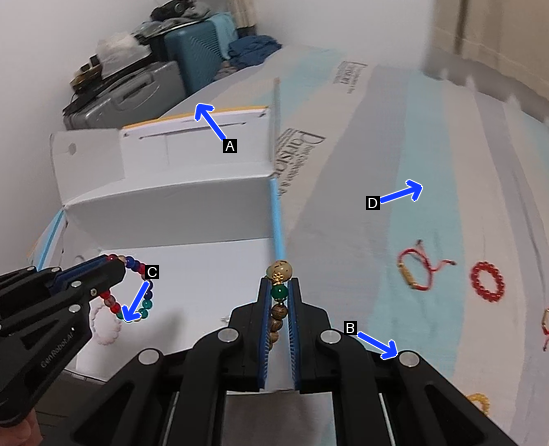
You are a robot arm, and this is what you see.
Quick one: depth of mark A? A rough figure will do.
That's 747 mm.
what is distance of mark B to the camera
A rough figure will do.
Around 262 mm.
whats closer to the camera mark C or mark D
Going with mark C.
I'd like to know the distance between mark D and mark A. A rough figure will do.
My estimate is 688 mm.
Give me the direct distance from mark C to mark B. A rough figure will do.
Just about 297 mm.
